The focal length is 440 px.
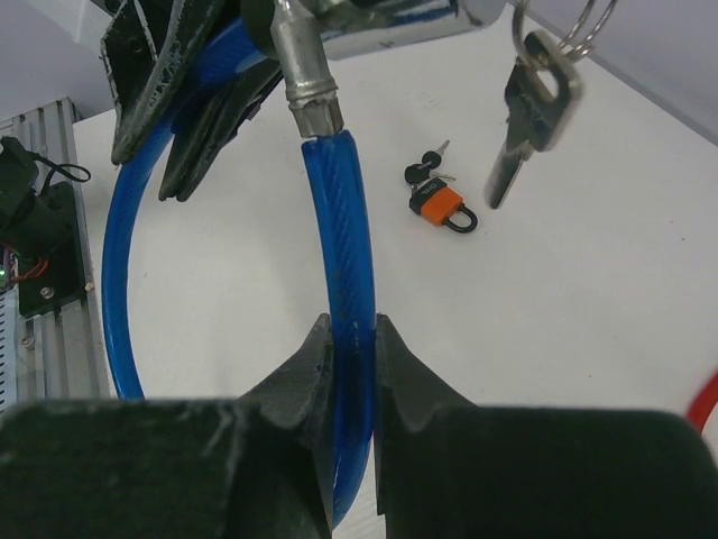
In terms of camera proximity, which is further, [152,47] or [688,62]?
[688,62]

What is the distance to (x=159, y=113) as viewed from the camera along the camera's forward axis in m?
0.13

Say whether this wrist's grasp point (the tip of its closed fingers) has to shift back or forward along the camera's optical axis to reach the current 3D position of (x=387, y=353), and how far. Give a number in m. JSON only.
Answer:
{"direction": "back", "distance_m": 0.043}

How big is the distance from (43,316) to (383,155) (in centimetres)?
43.2

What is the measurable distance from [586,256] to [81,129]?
2.332ft

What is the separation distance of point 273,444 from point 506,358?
14.91 inches

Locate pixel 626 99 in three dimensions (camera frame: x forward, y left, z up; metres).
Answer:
(0.548, -0.337, 0.220)

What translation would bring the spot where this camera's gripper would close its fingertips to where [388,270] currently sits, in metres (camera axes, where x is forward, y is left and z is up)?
(0.306, -0.031, 0.020)

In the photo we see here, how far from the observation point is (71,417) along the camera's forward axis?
3.4 centimetres

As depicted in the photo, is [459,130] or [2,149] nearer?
[2,149]

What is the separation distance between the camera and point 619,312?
15.80 inches

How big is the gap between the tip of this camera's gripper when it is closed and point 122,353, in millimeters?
158

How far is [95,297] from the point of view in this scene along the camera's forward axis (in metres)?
0.48

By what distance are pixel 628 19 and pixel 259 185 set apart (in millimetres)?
523

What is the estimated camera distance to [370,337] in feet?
0.37

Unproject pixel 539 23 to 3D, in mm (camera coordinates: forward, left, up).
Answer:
(670, -276, 387)

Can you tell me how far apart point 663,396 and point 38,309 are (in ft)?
2.03

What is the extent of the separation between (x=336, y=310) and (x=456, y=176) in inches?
17.14

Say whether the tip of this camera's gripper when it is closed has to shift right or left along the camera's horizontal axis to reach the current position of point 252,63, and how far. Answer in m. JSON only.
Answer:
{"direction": "left", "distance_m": 0.033}

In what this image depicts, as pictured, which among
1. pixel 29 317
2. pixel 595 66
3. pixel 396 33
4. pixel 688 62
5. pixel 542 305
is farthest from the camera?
pixel 595 66

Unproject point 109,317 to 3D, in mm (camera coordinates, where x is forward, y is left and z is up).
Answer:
(233, 135, -24)

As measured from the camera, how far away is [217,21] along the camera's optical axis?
0.13 m

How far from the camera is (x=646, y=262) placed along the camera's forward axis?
42.6 cm

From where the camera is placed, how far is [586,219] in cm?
46.0

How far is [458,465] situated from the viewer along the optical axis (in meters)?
0.04

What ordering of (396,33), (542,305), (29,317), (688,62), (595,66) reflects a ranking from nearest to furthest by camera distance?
1. (396,33)
2. (542,305)
3. (29,317)
4. (688,62)
5. (595,66)

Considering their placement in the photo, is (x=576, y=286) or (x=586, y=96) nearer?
(x=576, y=286)
